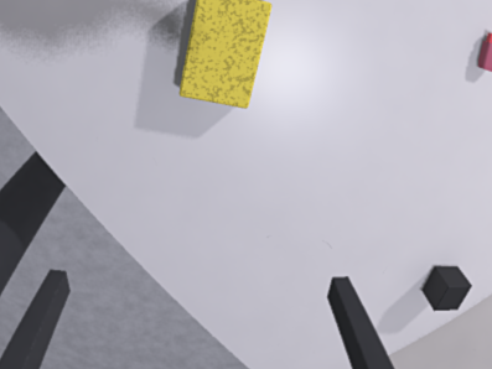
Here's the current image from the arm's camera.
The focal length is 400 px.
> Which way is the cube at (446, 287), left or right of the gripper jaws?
right
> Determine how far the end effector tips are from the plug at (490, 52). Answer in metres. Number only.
0.376
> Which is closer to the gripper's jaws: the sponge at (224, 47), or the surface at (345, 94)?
sponge at (224, 47)
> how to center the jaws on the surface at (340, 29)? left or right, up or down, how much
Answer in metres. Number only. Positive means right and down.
(0.121, -0.070)
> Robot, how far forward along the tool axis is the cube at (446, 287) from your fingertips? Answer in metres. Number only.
0.215
